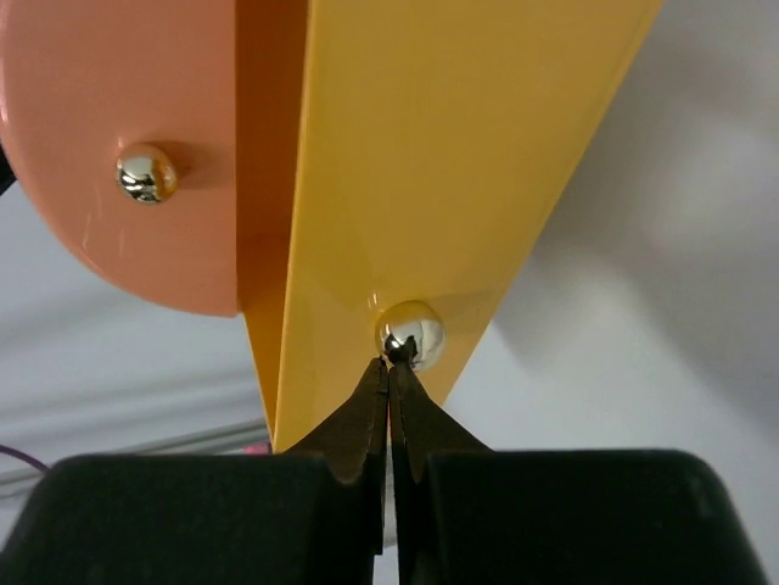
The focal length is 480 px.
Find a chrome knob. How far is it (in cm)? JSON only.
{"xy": [147, 177], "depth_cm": 17.7}
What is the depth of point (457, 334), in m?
0.166
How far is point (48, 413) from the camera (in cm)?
72.1
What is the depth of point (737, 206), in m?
0.185
